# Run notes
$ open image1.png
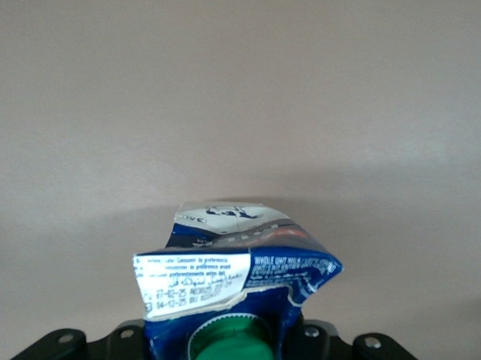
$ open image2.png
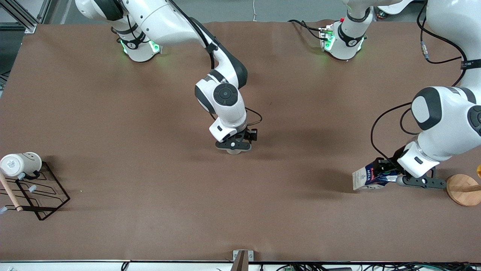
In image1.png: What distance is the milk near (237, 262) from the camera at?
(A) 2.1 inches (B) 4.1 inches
(B)
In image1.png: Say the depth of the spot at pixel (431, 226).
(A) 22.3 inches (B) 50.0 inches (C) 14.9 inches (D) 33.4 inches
(C)
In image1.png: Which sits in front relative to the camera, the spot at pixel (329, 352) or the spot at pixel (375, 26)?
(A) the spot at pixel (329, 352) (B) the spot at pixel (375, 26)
(A)
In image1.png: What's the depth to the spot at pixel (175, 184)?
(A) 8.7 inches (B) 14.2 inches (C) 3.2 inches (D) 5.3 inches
(B)
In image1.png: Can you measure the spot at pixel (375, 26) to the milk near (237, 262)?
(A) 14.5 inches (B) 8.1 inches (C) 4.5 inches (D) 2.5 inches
(A)
